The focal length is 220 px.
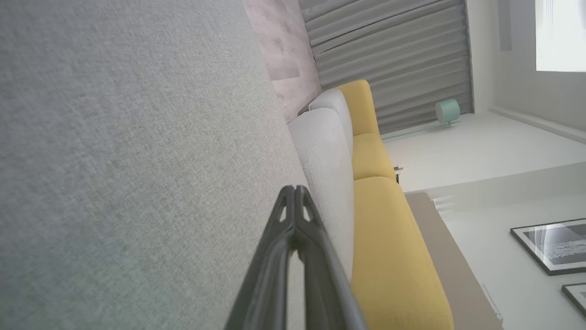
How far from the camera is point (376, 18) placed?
2.920 metres

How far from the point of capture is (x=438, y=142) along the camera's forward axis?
2611 millimetres

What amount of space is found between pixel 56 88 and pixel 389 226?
4.074 ft

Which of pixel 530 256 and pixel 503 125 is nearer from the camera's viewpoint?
pixel 530 256

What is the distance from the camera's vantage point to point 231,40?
0.896 ft

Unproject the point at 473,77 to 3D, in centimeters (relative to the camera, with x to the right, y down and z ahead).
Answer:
(242.6, -130.3, 291.5)

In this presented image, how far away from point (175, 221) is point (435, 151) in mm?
2813

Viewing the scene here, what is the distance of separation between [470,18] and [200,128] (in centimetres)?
388.0

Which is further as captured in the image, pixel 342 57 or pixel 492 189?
pixel 342 57

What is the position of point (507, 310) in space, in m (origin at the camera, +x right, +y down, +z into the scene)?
(1.135, 0.720, 1.110)

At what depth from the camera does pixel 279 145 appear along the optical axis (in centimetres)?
33.4

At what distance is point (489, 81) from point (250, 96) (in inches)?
154.24

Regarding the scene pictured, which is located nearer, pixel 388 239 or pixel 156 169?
pixel 156 169

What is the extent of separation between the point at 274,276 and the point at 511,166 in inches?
96.23

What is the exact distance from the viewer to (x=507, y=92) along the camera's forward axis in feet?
8.918

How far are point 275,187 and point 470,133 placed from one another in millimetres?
3147

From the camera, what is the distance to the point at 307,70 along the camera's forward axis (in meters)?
2.608

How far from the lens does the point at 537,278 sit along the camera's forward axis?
1.190 metres

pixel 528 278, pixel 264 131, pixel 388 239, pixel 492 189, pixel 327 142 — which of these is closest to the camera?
pixel 264 131

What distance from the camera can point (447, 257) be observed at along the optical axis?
1205mm

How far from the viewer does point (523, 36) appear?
2241mm

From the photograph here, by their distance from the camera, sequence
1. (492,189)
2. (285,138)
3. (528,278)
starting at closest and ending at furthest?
(285,138)
(528,278)
(492,189)

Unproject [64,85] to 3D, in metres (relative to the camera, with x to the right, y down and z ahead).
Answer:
(-0.112, -0.044, 0.103)
